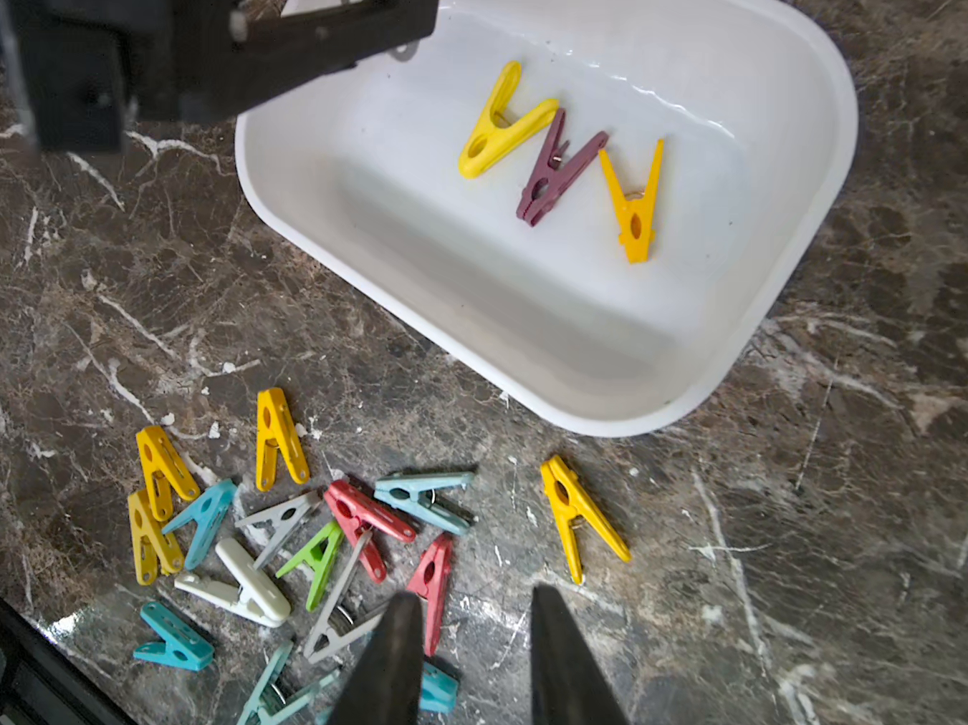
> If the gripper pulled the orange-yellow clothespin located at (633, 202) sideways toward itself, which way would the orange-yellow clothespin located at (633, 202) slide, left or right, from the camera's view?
left
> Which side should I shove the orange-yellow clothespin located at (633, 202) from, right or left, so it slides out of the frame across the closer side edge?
left
